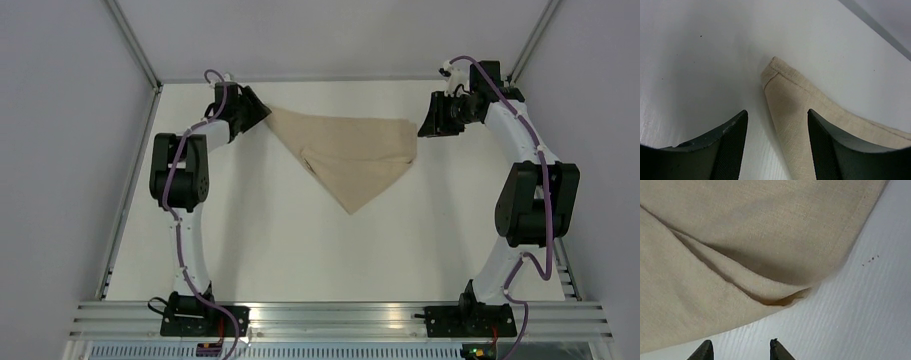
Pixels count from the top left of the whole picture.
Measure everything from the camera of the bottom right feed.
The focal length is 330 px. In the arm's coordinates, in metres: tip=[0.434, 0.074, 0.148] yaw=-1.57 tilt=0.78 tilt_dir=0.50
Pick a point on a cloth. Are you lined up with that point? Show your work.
Cloth: pixel (720, 207)
Going straight down, the gripper lands at: (811, 292)
Error right in the image ≈ -0.081 m
Error up in the image ≈ 0.070 m
Image right, in the arm's axes = (cos(yaw), sin(yaw)) = (cos(-1.57), sin(-1.57)) = (0.001, -1.000)
Image up, in the arm's axes = (-sin(yaw), cos(yaw)) = (1.000, 0.001)
Move = error right × image right + error up × image up = -0.081 × (0.001, -1.000) + 0.070 × (1.000, 0.001) = (0.070, 0.081) m
Target = tip + move = (0.434, 0.074) + (0.070, 0.081) = (0.504, 0.155) m
Distance to move = √(0.070² + 0.081²) = 0.107 m
Lined up (within 0.02 m)? 0.107 ≥ 0.02, so no
